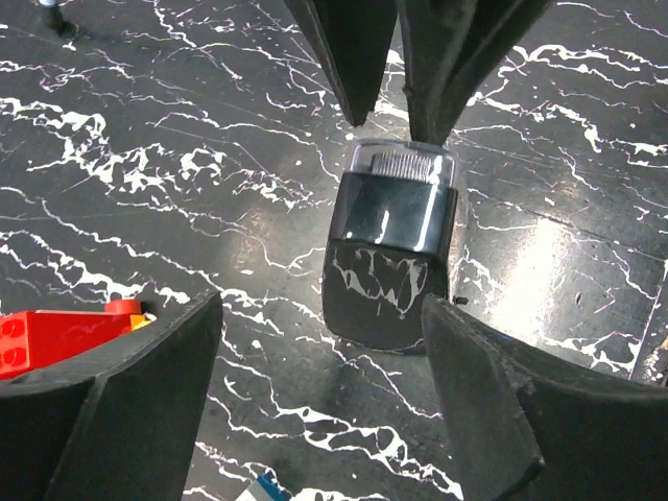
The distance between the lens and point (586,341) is 0.29 meters.
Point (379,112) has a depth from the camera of 0.35 meters.
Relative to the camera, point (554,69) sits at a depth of 0.33 meters.
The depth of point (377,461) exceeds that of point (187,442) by 0.19 meters.
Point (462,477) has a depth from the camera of 0.11 meters.
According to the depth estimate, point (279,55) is 0.37 meters from the camera.
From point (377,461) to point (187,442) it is 0.23 meters.
